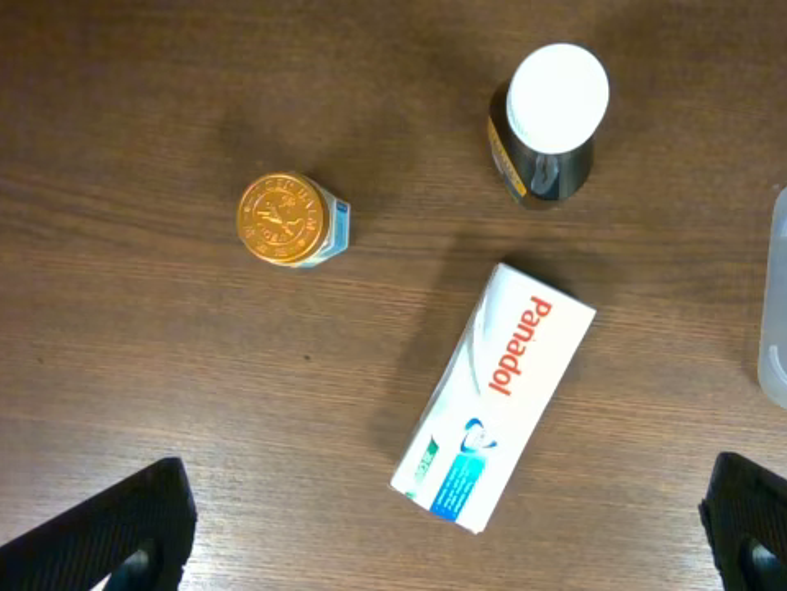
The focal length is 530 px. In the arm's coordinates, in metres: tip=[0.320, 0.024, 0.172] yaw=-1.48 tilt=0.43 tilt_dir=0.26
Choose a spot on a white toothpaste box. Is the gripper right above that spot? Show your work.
White toothpaste box: at (527, 325)
Spot straight below the gripper: (477, 358)
Offset right in the image ≈ 0.024 m
Offset up in the image ≈ 0.016 m
Image right, in the arm's axes = (cos(yaw), sin(yaw)) = (cos(-1.48), sin(-1.48)) = (0.091, -0.996)
Image up, in the arm's axes = (-sin(yaw), cos(yaw)) = (0.996, 0.091)
Move = offset right × image right + offset up × image up = 0.024 × (0.091, -0.996) + 0.016 × (0.996, 0.091) = (0.018, -0.022) m
Target = tip + move = (0.320, 0.024) + (0.018, -0.022) = (0.338, 0.002) m
Distance to move = √(0.018² + (-0.022)²) = 0.028 m
Lined up (within 0.02 m)? 0.028 ≥ 0.02, so no
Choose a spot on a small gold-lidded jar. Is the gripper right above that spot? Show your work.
Small gold-lidded jar: at (294, 220)
Spot straight below the gripper: (477, 358)
Offset right in the image ≈ -0.078 m
Offset up in the image ≈ 0.061 m
Image right, in the arm's axes = (cos(yaw), sin(yaw)) = (cos(-1.48), sin(-1.48)) = (0.091, -0.996)
Image up, in the arm's axes = (-sin(yaw), cos(yaw)) = (0.996, 0.091)
Move = offset right × image right + offset up × image up = -0.078 × (0.091, -0.996) + 0.061 × (0.996, 0.091) = (0.054, 0.083) m
Target = tip + move = (0.320, 0.024) + (0.054, 0.083) = (0.374, 0.107) m
Distance to move = √(0.054² + 0.083²) = 0.099 m
Lined up (within 0.02 m)? 0.099 ≥ 0.02, so no
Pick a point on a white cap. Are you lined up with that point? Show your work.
White cap: at (559, 82)
Spot straight below the gripper: (477, 358)
Offset right in the image ≈ 0.027 m
Offset up in the image ≈ 0.097 m
Image right, in the arm's axes = (cos(yaw), sin(yaw)) = (cos(-1.48), sin(-1.48)) = (0.091, -0.996)
Image up, in the arm's axes = (-sin(yaw), cos(yaw)) = (0.996, 0.091)
Move = offset right × image right + offset up × image up = 0.027 × (0.091, -0.996) + 0.097 × (0.996, 0.091) = (0.099, -0.018) m
Target = tip + move = (0.320, 0.024) + (0.099, -0.018) = (0.419, 0.006) m
Distance to move = √(0.099² + (-0.018)²) = 0.101 m
Lined up (within 0.02 m)? 0.101 ≥ 0.02, so no
